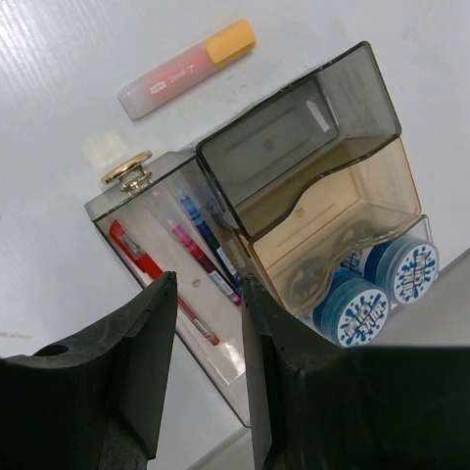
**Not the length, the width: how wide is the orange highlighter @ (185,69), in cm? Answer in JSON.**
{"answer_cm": 2.5}

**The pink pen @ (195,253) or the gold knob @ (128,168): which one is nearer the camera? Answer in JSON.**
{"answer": "gold knob"}

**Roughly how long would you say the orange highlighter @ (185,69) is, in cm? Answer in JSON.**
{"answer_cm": 11.6}

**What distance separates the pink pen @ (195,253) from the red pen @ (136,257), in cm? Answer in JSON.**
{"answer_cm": 4.9}

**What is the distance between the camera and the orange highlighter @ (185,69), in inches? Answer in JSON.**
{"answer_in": 11.2}

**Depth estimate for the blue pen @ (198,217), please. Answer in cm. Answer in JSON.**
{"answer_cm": 31.8}

